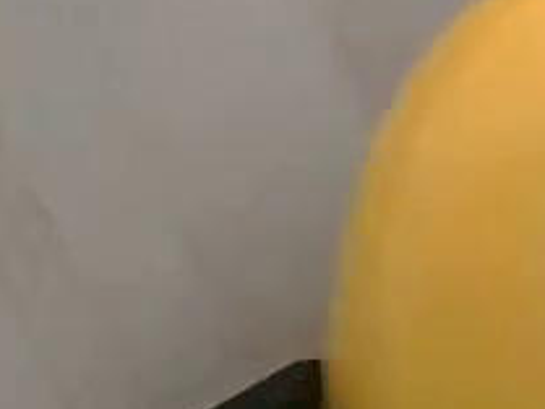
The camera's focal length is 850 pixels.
proximity winner point (507,71) vs point (173,355): point (507,71)
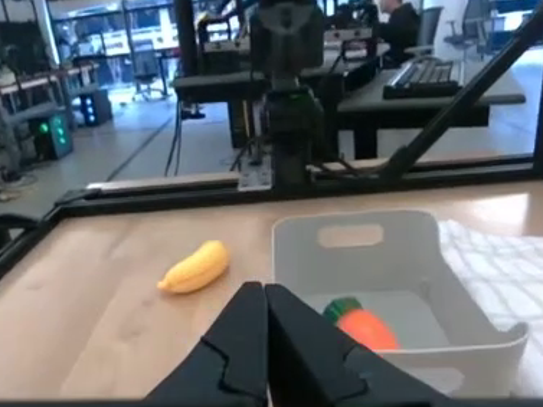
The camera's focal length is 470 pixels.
proximity winner point (43,253) vs point (329,250): point (329,250)
